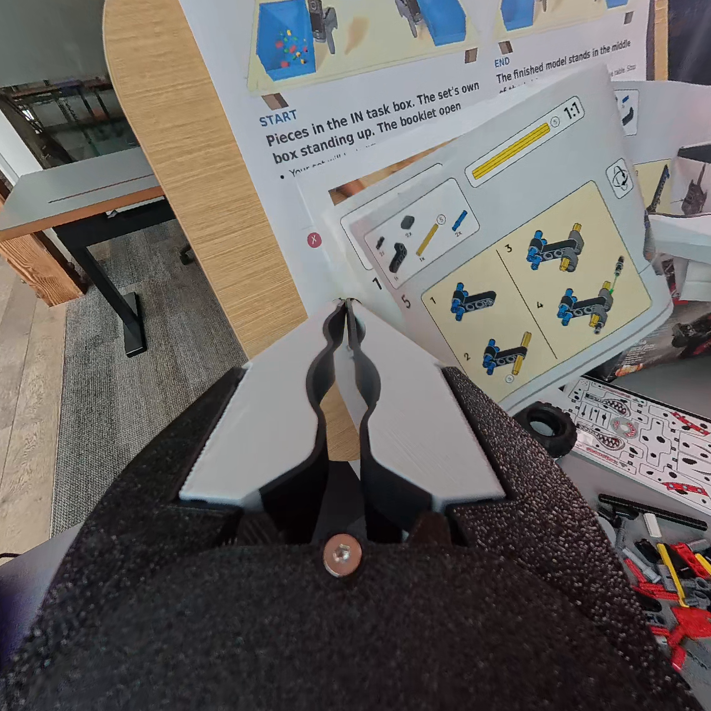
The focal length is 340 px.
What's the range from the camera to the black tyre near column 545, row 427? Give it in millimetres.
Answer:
approximately 346 mm
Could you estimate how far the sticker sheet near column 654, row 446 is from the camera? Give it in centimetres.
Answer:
approximately 32.8 cm
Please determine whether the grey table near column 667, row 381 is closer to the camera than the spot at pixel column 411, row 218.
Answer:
no
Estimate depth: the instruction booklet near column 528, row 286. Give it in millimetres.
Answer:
approximately 176 mm
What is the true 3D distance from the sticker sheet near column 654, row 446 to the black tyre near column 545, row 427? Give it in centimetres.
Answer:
approximately 9.5 cm
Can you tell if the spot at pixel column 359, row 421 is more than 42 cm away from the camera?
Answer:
no
